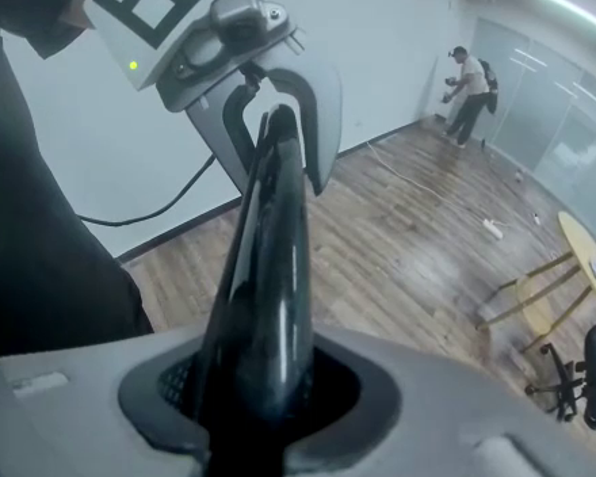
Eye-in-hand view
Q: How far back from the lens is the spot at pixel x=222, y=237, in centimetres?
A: ~116.9 centimetres
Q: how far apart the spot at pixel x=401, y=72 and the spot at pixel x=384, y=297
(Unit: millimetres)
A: ~2278 millimetres
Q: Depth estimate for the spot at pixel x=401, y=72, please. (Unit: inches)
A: ~67.8 inches
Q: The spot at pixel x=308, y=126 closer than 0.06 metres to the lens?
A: no
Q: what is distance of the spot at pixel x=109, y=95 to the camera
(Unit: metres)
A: ~0.448 metres
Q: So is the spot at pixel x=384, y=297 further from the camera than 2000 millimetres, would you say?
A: no
